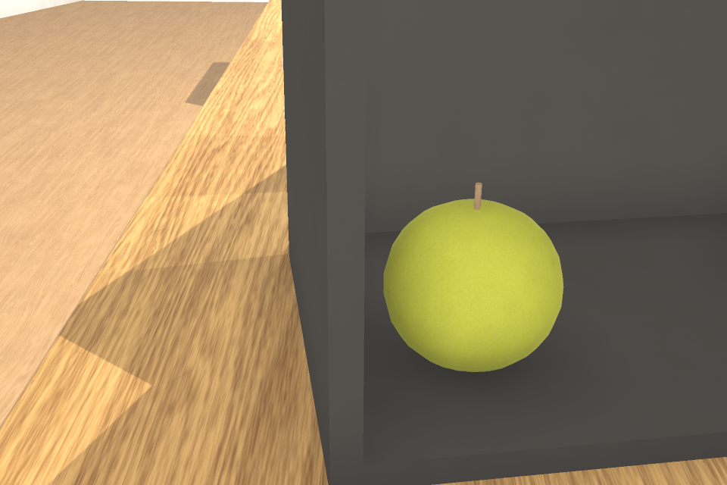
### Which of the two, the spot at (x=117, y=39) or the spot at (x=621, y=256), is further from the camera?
the spot at (x=117, y=39)

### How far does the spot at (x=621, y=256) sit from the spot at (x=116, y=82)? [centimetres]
307.7 cm

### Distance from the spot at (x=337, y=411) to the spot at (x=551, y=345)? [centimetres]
12.1 cm

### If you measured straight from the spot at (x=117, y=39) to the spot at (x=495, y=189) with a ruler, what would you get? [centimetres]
377.6 cm

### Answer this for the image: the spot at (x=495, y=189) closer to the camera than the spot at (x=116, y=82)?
yes

